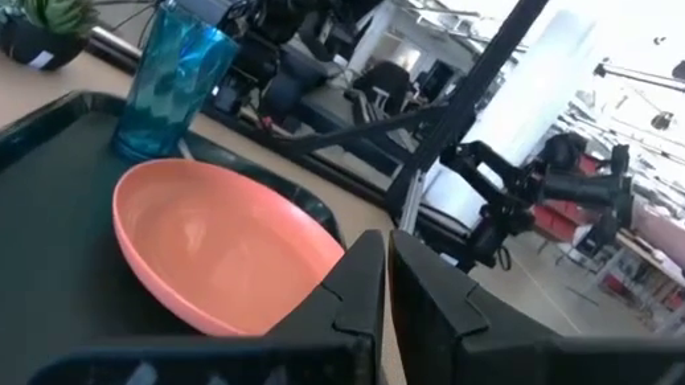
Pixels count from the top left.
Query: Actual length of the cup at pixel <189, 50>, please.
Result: ~18.0 centimetres
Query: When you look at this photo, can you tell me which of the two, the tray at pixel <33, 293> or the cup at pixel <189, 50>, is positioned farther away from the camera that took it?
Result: the cup
